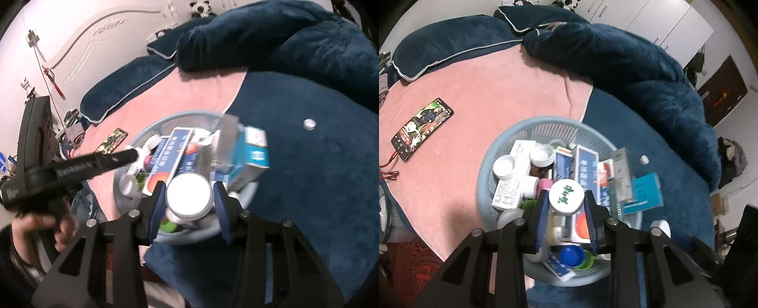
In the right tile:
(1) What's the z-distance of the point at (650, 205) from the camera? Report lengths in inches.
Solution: 7.4in
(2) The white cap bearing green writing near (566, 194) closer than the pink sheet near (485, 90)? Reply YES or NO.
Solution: YES
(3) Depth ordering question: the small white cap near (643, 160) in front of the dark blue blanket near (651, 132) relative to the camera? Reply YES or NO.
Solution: YES
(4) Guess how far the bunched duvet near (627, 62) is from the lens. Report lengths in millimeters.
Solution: 420mm
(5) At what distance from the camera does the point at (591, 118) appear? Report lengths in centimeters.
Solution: 43.4cm
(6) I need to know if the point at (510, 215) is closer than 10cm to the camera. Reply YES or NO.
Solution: NO
